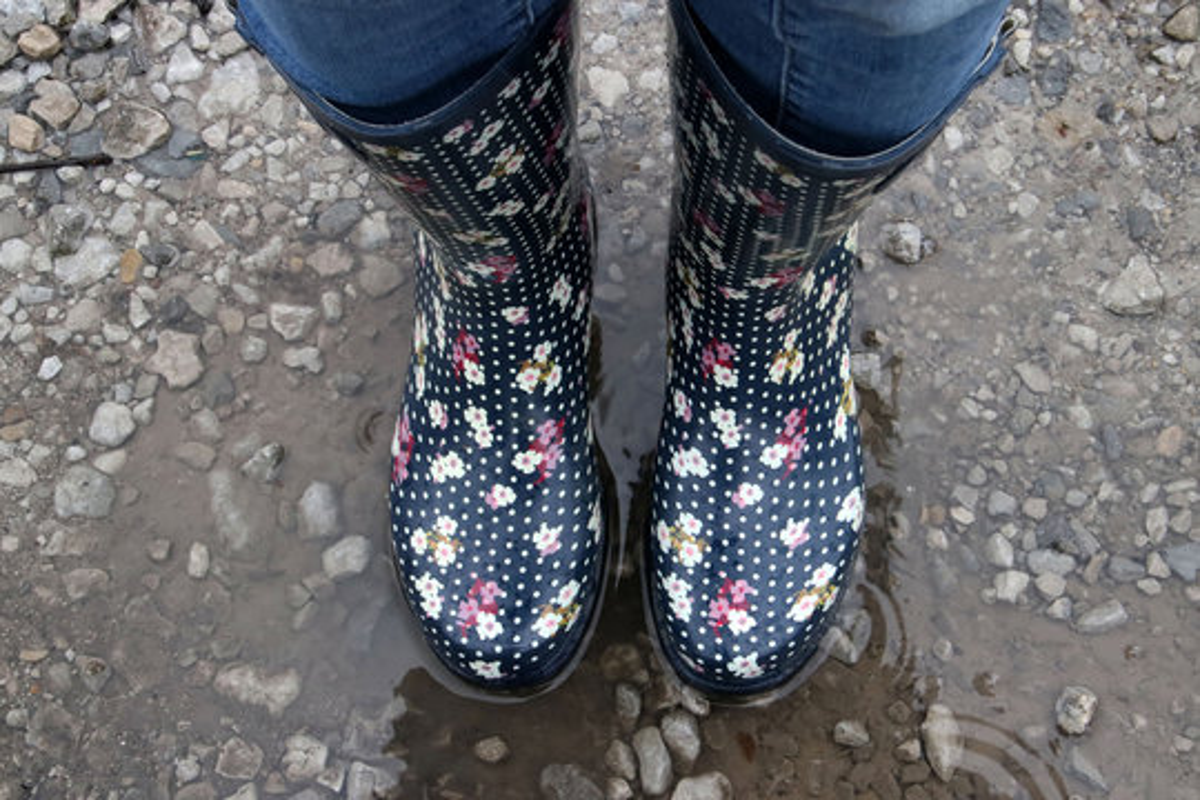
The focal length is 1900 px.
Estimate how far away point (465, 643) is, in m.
0.984
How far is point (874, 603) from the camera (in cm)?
104.0
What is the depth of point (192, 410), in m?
1.096
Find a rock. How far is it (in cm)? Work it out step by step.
Location: (258, 687)
Edges: (214, 678), (298, 692)
Span in pixels = sqrt((298 - 214)**2 + (692 - 678)**2) = 85 px
Real span ~ 4.6 cm
Depth = focal length * real span / span in pixels = 1900 * 4.6 / 85 = 102.8 cm
